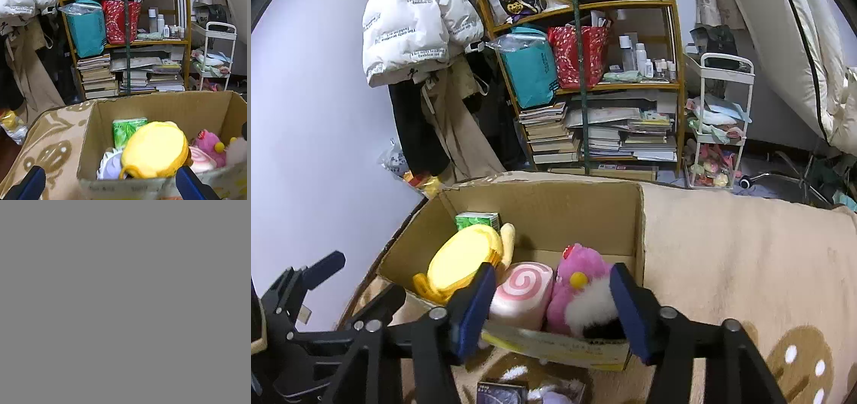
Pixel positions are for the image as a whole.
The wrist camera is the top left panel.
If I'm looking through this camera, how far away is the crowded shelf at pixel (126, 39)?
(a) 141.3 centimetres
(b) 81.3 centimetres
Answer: (b) 81.3 centimetres
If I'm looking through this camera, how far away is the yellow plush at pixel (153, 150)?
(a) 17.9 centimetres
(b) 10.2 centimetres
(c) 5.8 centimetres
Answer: (a) 17.9 centimetres
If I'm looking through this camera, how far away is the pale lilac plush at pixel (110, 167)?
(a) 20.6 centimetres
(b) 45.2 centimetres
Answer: (a) 20.6 centimetres
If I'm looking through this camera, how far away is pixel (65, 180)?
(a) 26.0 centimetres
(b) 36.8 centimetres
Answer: (a) 26.0 centimetres
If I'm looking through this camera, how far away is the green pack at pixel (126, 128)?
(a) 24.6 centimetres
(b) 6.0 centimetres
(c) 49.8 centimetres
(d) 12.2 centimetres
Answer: (a) 24.6 centimetres
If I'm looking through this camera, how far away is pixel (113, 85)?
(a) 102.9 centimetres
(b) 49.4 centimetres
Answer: (a) 102.9 centimetres
